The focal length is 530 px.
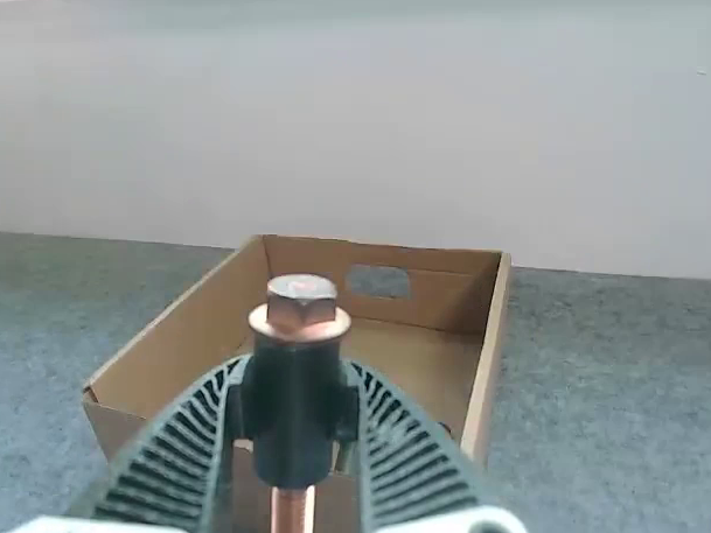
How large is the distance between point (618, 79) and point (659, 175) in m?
0.077

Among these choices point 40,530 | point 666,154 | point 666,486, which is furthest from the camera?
point 666,154

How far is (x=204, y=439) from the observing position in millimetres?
94

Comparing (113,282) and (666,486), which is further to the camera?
(113,282)

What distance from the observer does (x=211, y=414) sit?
100 millimetres

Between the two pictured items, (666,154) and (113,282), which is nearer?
(666,154)

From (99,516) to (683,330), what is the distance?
1.309 feet

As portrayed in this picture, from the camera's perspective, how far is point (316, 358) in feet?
0.351

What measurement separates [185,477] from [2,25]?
580 millimetres

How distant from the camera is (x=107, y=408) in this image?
0.257 m

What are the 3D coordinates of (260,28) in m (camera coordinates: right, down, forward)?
(-0.077, -0.193, 0.428)

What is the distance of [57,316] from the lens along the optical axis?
0.501 m

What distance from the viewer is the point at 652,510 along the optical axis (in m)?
0.247

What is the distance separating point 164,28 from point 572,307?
1.343 ft

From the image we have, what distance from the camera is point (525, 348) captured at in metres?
0.373

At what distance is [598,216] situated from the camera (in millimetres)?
420

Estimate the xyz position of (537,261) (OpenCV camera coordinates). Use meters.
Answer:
(0.154, -0.004, 0.453)
